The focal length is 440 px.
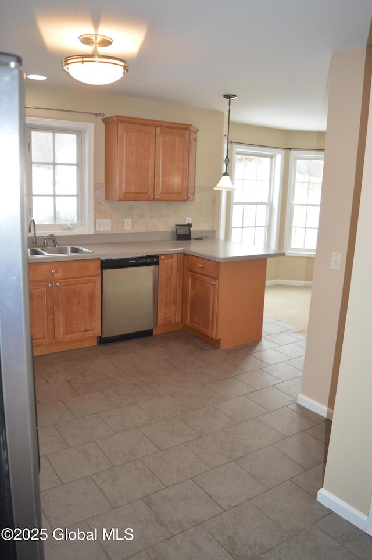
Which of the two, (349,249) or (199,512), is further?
(349,249)

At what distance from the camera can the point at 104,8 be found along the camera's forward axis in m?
2.32

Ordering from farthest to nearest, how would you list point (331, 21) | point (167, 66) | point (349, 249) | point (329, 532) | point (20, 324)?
point (167, 66) → point (349, 249) → point (331, 21) → point (329, 532) → point (20, 324)

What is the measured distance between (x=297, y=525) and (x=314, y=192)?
5.81m

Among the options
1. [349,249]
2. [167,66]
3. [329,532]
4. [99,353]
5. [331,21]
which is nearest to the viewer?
[329,532]

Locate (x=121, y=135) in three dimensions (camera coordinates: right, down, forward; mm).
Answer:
(-629, -1404, 4285)

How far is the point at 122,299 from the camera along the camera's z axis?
13.6 feet

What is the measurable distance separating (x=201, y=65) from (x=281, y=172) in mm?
3810

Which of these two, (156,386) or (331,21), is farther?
(156,386)

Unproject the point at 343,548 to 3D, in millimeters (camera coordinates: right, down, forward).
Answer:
(678, 1157, 1904)

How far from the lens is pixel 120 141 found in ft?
14.1

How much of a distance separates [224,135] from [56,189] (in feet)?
7.52

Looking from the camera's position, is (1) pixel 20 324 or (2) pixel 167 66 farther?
(2) pixel 167 66

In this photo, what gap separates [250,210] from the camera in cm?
676

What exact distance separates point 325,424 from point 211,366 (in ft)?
3.78

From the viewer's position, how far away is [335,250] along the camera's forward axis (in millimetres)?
2850

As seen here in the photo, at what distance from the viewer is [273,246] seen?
23.3 feet

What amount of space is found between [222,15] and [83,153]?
8.12 feet

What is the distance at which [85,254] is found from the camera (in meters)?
3.90

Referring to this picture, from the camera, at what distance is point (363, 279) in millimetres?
1948

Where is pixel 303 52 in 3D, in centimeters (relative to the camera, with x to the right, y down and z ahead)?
(78, -151, 293)

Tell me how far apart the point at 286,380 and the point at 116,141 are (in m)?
2.72

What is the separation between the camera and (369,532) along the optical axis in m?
2.00
